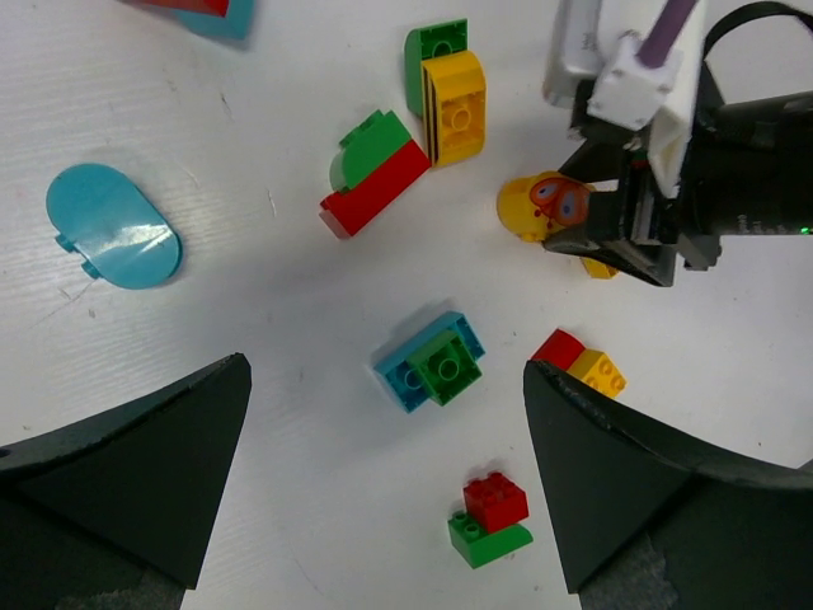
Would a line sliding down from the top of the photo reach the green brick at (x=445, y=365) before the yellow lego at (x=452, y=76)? no
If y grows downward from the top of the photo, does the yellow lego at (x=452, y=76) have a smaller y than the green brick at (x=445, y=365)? yes
